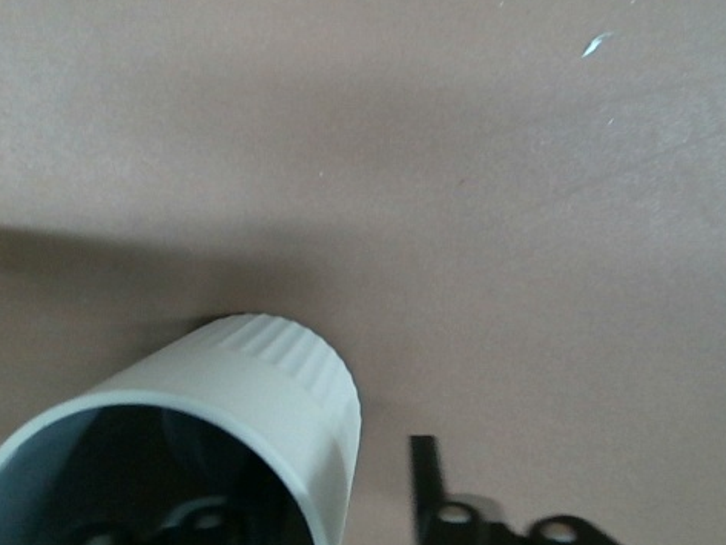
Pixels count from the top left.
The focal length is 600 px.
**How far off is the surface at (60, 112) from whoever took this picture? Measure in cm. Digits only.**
21.1

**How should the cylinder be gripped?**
Gently, by its wall, without squeezing hard.

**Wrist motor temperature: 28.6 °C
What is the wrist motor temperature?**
The wrist motor temperature is 28.6 °C.

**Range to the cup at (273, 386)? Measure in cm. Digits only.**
15.3

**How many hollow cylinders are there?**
There is one hollow cylinder.

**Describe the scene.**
A white, hollow cylinder with ridges around its far end is at the lower left, its open end towards the camera. Black gripper parts show at the bottom edge, and the background is a plain brownish surface with a few small pale specks.

